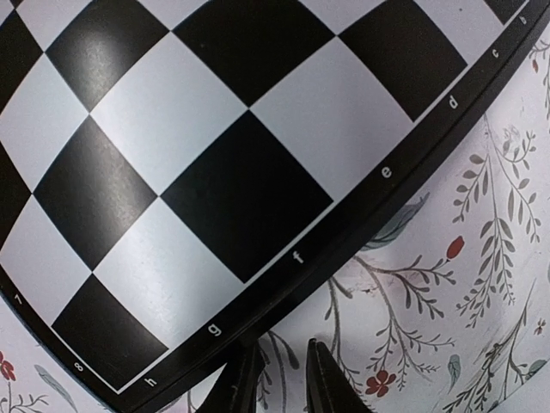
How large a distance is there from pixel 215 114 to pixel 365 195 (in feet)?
0.158

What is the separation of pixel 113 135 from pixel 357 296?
0.305 ft

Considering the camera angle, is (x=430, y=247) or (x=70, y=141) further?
(x=430, y=247)

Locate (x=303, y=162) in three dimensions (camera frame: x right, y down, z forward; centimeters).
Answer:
(0.8, -1.2, 8.0)

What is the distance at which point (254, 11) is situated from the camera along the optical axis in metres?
0.071

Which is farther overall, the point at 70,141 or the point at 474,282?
the point at 474,282

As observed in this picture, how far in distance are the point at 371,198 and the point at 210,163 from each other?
47 millimetres

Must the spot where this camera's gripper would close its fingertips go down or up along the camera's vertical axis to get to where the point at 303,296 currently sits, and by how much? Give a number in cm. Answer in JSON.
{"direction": "up", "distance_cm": 2.3}

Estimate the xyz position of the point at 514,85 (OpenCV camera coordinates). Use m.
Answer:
(0.102, -0.051, 0.090)

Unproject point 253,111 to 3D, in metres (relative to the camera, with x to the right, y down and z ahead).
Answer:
(-0.006, -0.025, 0.077)

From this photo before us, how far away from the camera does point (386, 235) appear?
93mm

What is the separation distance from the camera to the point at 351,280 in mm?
94

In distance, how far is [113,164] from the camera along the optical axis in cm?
7.6

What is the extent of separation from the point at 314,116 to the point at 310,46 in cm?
2.1

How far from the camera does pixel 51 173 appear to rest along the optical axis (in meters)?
0.074

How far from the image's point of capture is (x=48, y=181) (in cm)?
7.4

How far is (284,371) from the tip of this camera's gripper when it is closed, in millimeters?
9

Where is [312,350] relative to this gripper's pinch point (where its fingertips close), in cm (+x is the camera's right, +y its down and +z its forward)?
(1.0, -0.7, -1.1)

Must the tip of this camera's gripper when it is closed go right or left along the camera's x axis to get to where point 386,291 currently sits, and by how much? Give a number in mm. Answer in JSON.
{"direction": "right", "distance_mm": 37}

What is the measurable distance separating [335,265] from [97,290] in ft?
0.255

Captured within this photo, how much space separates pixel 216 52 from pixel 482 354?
0.537ft

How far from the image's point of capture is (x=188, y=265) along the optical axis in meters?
0.082

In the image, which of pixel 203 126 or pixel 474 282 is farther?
pixel 474 282

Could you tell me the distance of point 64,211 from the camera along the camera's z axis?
76 mm

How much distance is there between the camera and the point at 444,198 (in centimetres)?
9.3
